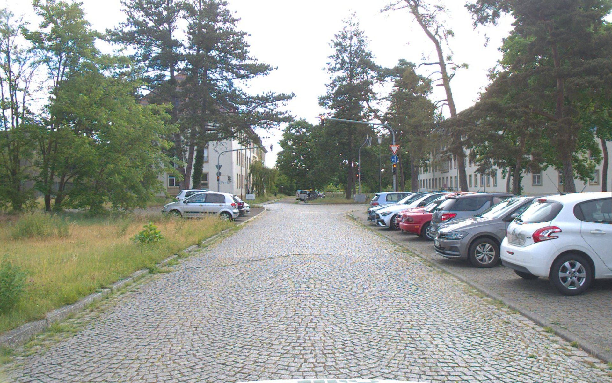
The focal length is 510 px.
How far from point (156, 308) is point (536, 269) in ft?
18.7

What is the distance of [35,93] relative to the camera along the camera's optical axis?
2507 centimetres

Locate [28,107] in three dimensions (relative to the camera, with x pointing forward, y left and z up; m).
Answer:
(27.19, 14.92, 4.06)

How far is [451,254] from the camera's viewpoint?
11.0 meters

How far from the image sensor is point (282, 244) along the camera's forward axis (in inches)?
591

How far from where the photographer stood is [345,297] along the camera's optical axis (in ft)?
24.4

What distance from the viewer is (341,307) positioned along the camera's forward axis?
6810 mm

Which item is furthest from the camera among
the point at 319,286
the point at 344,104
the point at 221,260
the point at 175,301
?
the point at 344,104

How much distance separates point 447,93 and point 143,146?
29.2m

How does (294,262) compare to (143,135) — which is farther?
(143,135)

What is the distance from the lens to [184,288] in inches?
334

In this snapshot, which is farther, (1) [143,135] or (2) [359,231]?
(1) [143,135]

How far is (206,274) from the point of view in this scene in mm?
9790

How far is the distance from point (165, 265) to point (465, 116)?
20.2 meters

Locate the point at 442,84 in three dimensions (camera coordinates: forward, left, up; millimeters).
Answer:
(41735, -10657, 8043)

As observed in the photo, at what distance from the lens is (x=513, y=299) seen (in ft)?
24.8

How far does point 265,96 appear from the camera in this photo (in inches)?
1803

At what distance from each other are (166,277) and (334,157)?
5733 cm

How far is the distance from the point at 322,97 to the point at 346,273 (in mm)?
63239

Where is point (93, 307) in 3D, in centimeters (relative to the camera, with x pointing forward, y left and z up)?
(739, 312, -163)

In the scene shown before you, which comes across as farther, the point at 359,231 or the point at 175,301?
the point at 359,231

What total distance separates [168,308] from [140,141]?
18104 mm

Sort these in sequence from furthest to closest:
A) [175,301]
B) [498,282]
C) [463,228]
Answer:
[463,228] > [498,282] > [175,301]
